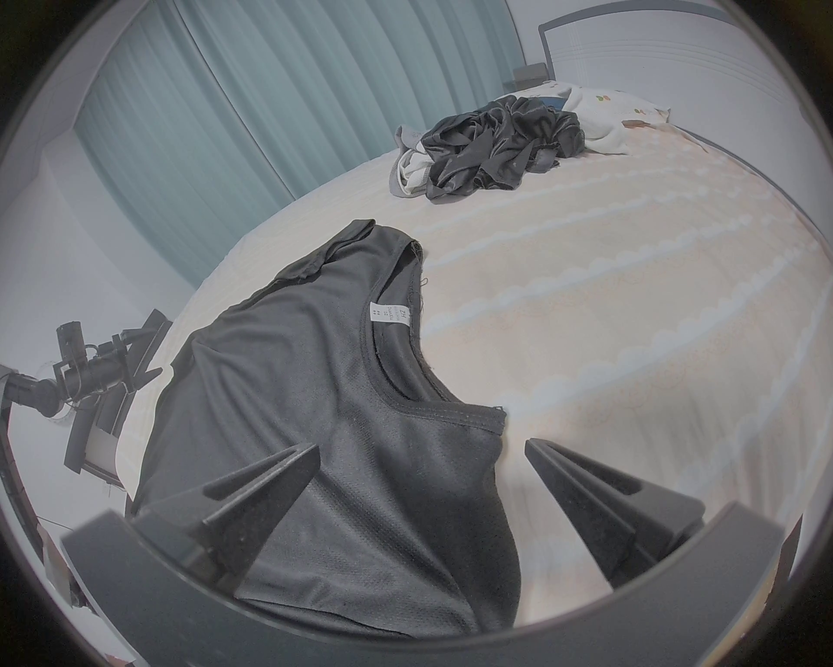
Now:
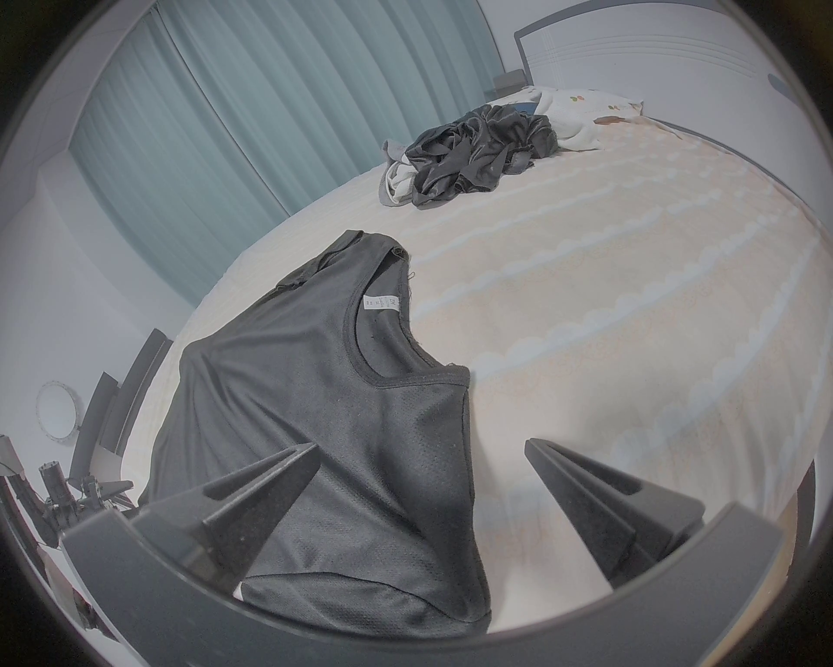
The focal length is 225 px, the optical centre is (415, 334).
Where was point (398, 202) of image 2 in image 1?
[410, 194]
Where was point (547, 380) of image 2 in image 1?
[573, 427]
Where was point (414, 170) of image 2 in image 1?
[430, 159]
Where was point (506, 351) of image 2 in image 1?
[531, 389]
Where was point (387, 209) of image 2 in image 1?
[397, 200]
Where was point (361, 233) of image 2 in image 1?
[371, 224]
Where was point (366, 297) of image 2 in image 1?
[374, 304]
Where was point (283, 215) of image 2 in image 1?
[288, 198]
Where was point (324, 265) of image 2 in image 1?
[331, 257]
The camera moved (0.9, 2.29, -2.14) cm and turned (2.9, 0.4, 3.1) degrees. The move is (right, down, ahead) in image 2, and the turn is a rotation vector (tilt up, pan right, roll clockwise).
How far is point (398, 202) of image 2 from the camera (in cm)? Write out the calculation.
In image 1: (410, 194)
Lens distortion: too large to triangulate
Depth by eye ≈ 38.7 cm
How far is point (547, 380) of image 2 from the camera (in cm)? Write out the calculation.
In image 1: (573, 427)
Lens distortion: too large to triangulate
Depth by eye ≈ 11.8 cm
